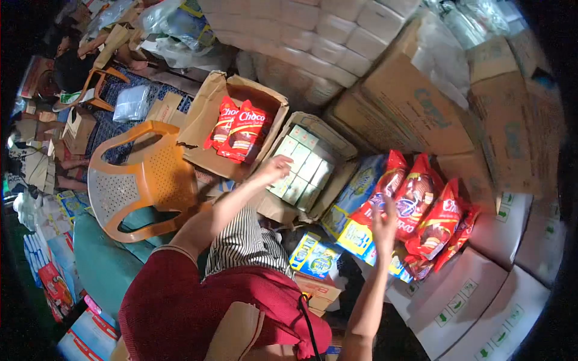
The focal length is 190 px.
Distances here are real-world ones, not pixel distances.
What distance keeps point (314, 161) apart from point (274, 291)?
28.55 inches

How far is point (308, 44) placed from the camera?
441 millimetres

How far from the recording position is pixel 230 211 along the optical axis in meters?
0.402

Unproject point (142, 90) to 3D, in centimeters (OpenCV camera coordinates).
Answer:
(-118.8, -73.2, 100.6)

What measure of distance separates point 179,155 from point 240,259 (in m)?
0.667

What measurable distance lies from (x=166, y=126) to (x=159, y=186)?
1.117 feet

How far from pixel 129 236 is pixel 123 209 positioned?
172 mm

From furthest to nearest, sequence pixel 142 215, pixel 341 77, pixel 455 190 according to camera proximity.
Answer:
pixel 142 215
pixel 341 77
pixel 455 190

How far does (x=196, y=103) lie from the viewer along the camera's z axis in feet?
2.089

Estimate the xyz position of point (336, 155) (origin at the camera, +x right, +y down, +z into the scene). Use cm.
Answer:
(24.3, -13.1, 93.5)

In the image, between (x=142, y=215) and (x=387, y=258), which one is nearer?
(x=387, y=258)

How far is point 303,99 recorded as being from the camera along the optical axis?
0.871 metres

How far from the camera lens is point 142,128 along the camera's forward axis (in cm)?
65.4

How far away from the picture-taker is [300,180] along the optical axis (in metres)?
0.910

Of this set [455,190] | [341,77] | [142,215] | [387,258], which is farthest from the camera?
[142,215]

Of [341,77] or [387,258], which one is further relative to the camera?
[341,77]

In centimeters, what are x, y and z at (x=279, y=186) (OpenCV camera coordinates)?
(-4.8, 2.5, 89.8)

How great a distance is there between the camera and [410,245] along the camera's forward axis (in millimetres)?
463

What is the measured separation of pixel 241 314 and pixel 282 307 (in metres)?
0.129

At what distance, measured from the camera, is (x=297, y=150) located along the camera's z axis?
34.99 inches

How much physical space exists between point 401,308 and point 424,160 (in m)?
0.724

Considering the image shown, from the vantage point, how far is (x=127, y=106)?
0.920 meters
